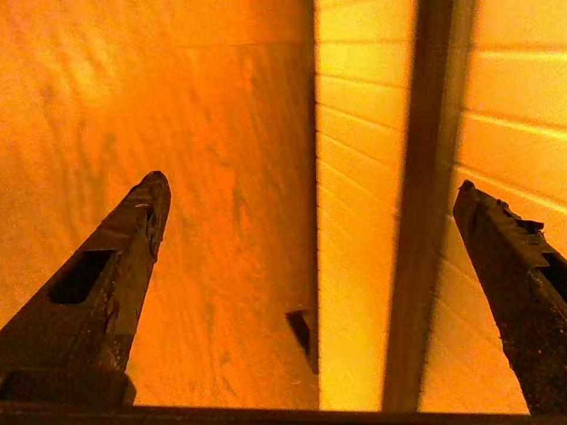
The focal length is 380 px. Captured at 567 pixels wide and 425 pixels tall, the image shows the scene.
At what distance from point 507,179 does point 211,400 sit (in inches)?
20.18

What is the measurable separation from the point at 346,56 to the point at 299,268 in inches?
12.41

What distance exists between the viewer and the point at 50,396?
5.6 centimetres

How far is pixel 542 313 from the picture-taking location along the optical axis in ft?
0.266

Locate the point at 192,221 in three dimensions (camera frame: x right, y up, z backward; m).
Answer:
(-0.100, -0.010, -0.421)

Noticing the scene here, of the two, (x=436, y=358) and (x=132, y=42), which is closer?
(x=436, y=358)

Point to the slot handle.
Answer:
(422,207)

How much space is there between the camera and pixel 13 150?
34.0cm

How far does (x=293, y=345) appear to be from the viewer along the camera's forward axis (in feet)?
1.769

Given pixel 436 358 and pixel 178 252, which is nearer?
pixel 436 358

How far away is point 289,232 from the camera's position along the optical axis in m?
0.468

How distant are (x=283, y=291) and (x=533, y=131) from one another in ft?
1.343

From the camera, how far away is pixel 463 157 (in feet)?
0.479

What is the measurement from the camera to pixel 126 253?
88mm

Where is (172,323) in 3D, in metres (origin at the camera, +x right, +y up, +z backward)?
(-0.133, -0.134, -0.461)

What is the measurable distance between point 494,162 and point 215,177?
314 millimetres

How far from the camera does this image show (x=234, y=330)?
1.623 ft

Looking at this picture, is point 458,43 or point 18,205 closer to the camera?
point 458,43
